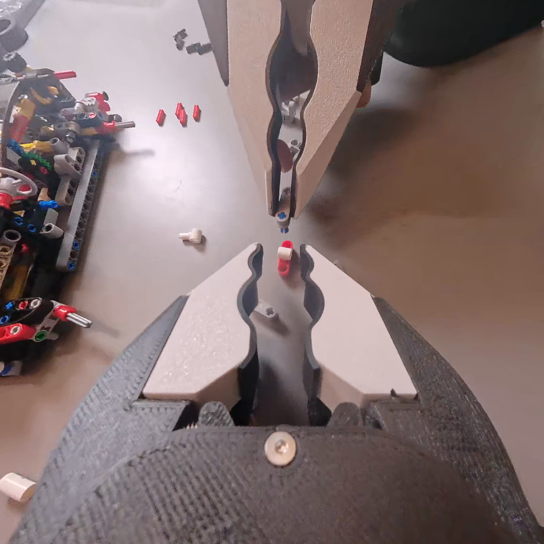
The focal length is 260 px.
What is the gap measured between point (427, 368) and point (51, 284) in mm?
217

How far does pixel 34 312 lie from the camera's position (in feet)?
0.494

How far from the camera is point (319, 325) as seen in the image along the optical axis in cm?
8.2

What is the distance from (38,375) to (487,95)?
38.6 centimetres

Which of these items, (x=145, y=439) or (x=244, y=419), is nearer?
(x=145, y=439)

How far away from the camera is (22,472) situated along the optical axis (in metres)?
0.145

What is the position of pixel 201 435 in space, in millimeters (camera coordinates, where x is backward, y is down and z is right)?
(-53, 33, -14)

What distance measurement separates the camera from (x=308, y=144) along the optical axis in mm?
122

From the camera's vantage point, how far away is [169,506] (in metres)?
0.044

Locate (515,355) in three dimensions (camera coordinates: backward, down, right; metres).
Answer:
(-0.136, 0.046, 0.133)

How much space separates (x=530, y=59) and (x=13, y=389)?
462 millimetres

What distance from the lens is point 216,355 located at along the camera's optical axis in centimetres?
7.4

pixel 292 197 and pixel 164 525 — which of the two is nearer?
pixel 164 525

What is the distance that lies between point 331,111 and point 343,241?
0.265 ft

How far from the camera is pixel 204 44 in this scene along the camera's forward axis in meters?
0.278

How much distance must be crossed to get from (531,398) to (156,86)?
0.374m

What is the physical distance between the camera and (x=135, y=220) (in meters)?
0.201

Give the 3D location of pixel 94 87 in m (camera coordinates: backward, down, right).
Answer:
(-0.270, -0.187, -0.179)

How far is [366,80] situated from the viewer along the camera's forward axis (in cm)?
11.2

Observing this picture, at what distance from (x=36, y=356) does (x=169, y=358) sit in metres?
0.150

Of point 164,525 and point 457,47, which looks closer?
point 164,525

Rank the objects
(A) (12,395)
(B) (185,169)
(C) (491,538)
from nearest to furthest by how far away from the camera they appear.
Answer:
(C) (491,538), (A) (12,395), (B) (185,169)

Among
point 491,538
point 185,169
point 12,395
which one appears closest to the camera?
point 491,538
